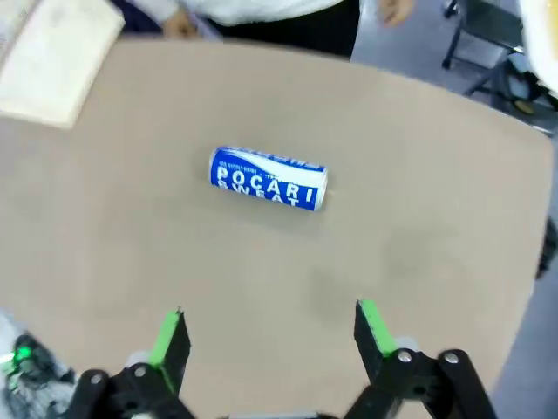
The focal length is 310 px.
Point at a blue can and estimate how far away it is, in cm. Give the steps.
Position in the image: (293, 182)
Opposite edges: (210, 162), (325, 190)
Span in pixels = √((325 - 210)² + (190 - 162)²) = 118 px
True span ≈ 13.3 cm
Distance from the camera = focal length · true span / span in pixels = 310 · 13.3 / 118 = 34.9 cm
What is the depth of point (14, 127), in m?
0.502
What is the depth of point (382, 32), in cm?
128.6
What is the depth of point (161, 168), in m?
0.418
